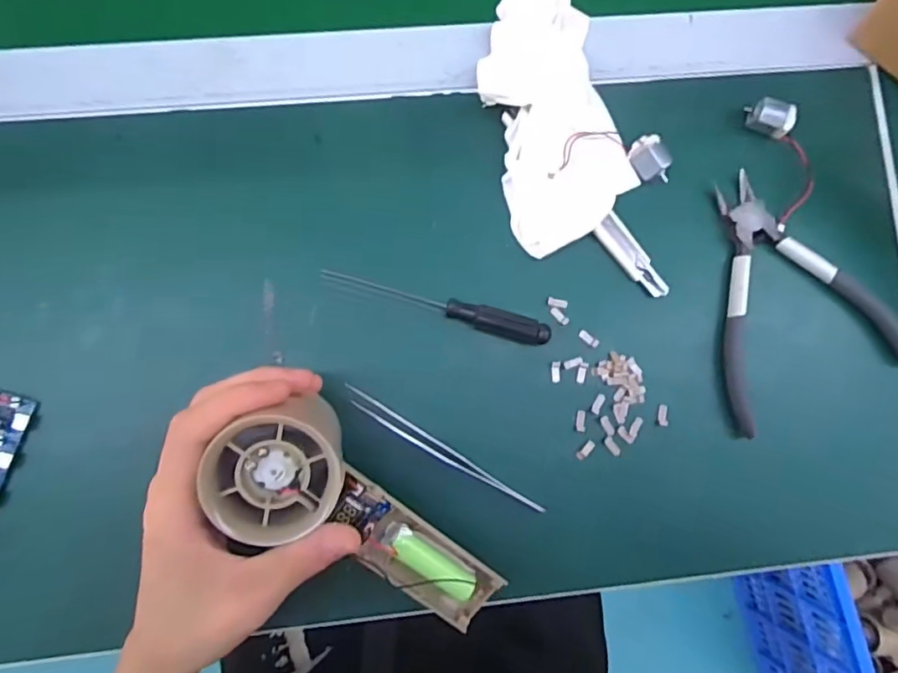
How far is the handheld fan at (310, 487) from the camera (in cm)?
28.0
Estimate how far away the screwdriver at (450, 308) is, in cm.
33.2
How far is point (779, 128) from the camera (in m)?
0.344
